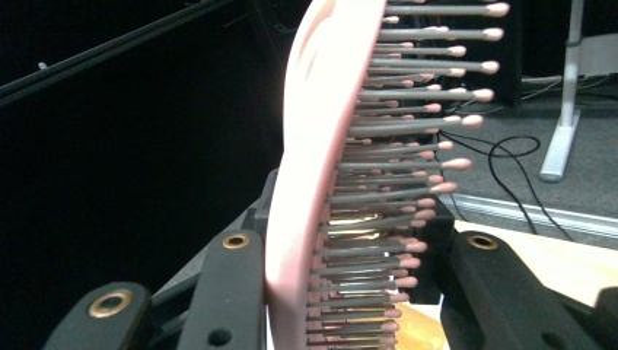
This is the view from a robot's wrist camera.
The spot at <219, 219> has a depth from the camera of 53 in.
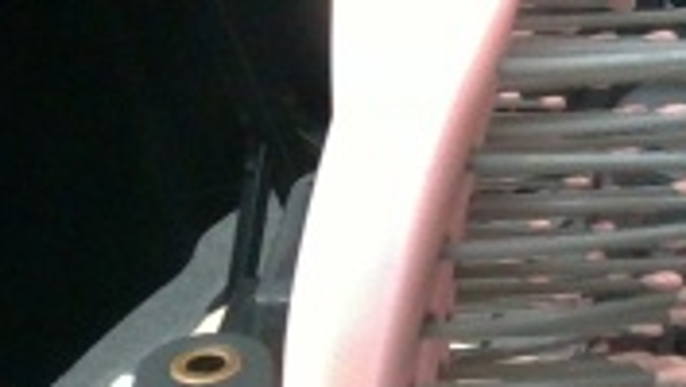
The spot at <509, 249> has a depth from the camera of 3 in.
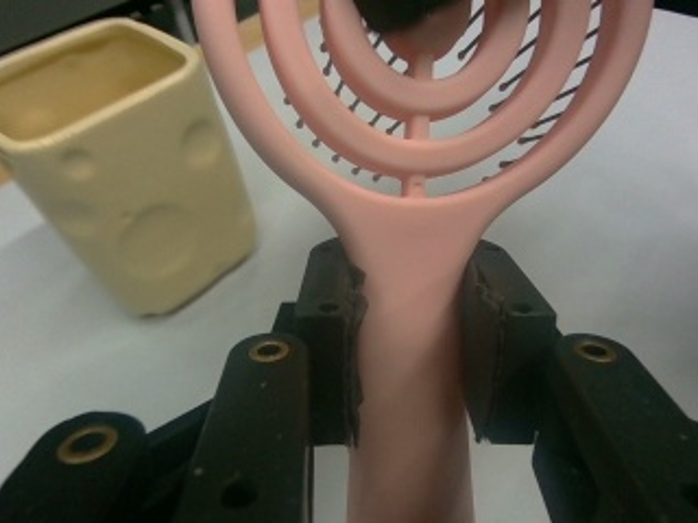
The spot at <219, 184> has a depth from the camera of 9 in.
